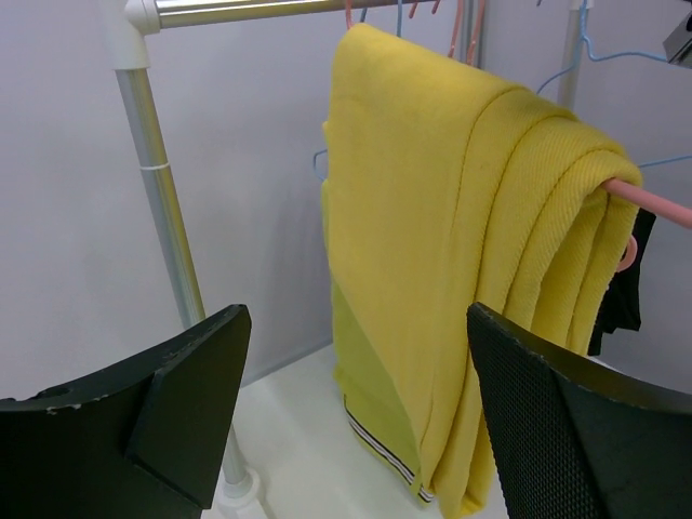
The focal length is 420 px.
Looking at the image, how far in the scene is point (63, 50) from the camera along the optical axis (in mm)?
429

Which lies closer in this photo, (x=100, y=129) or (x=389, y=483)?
(x=100, y=129)

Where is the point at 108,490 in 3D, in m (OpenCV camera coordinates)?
(-0.041, 0.039, 0.071)

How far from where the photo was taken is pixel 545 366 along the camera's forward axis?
0.088 meters

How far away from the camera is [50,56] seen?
425mm

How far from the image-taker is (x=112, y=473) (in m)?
0.070

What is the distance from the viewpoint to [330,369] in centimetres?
72.0

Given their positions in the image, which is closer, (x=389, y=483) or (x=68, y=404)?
(x=68, y=404)

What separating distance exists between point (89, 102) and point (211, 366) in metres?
0.470

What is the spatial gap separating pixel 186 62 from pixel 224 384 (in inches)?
19.20

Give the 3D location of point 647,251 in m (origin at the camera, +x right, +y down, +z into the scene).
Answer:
(0.455, -0.014, 0.643)

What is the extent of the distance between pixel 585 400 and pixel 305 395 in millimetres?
642

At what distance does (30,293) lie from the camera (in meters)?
0.492

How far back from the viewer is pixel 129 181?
51.0 centimetres

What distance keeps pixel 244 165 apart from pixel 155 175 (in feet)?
0.904

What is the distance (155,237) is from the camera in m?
0.552

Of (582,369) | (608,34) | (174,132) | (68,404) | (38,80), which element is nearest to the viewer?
(68,404)

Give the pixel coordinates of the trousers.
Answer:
(433, 216)
